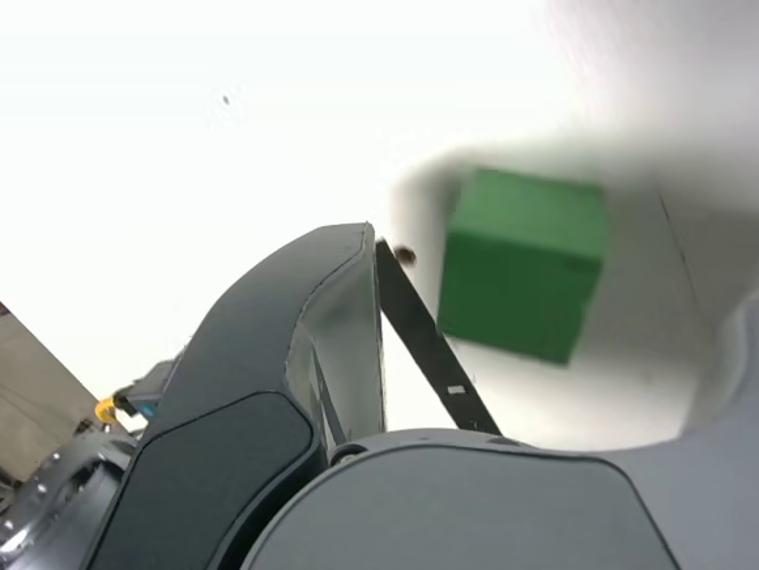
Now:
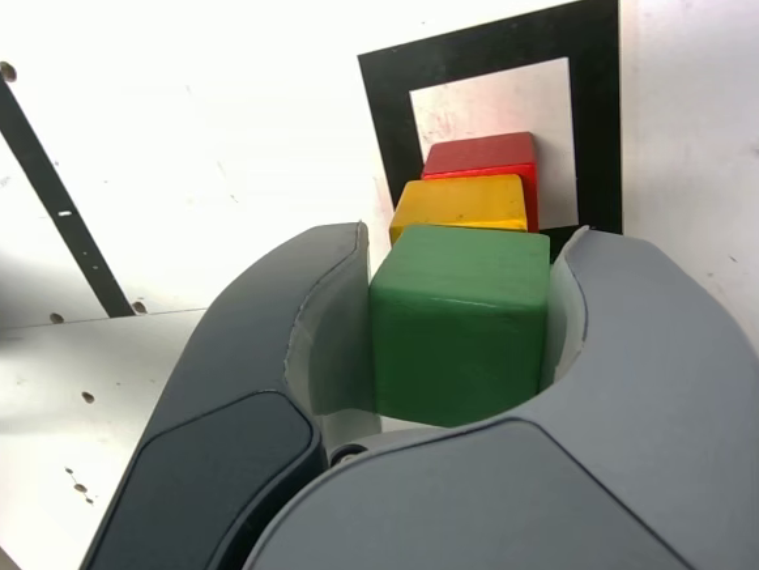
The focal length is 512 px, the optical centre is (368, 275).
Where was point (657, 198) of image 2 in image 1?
out of view
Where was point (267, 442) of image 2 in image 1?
on the gripper
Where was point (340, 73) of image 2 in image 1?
out of view
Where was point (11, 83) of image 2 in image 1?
[406, 267]
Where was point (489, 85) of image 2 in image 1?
out of view
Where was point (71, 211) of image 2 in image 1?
[464, 387]
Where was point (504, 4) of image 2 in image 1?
out of view
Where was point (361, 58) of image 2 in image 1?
out of view
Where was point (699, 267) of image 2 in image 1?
out of view
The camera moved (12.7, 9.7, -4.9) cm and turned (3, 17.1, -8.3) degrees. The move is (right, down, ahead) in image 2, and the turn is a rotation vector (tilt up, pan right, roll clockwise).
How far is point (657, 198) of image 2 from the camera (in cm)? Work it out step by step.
Match in image 1: out of view, so can't triangulate
Depth by eye ≈ 21.0 cm
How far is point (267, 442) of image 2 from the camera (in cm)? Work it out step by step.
Match in image 1: it moves with the camera, so can't triangulate
Depth by eye ≈ 6.7 cm
